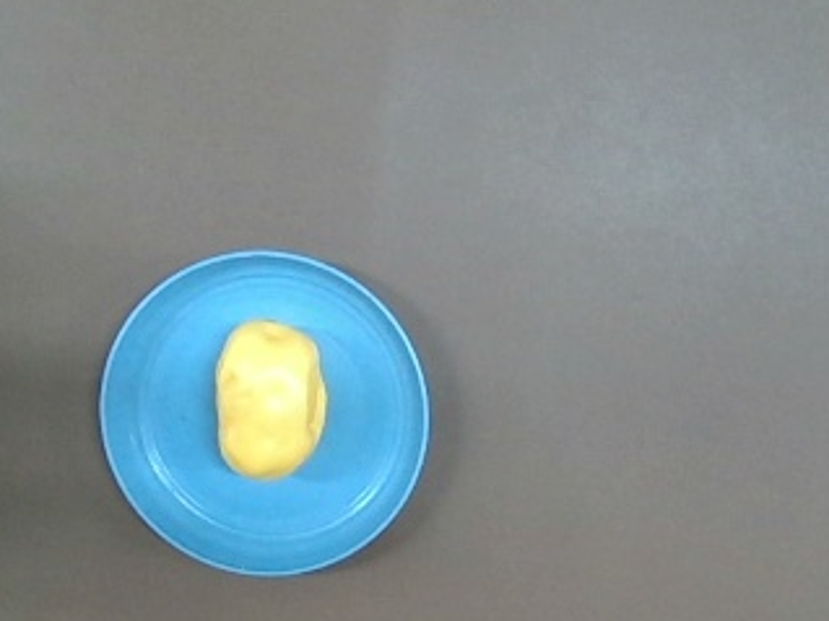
Question: the blue plate near column 294, row 526 how wide
Report lengths in millimeters.
Answer: 196 mm

Question: From where this photo was taken, how far away is the blue plate near column 294, row 526 (millimeters)?
Answer: 629 mm

